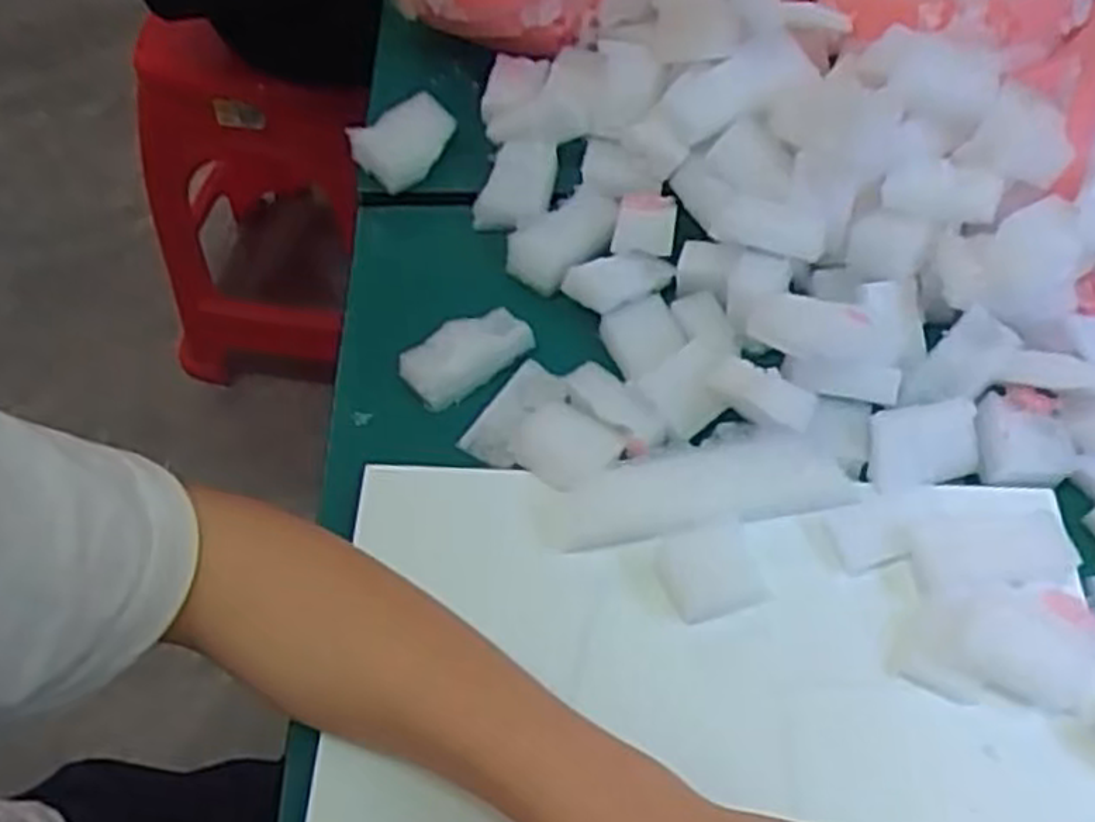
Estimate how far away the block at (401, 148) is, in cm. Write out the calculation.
Edge pixels: (360, 168), (455, 119)
Real span ≈ 5.8 cm
Apparent span = √((455 - 360)² + (168 - 119)²) = 107 px
Focal length ≈ 1010 px
Distance from the camera = focal length · real span / apparent span = 1010 · 5.8 / 107 = 54.7 cm
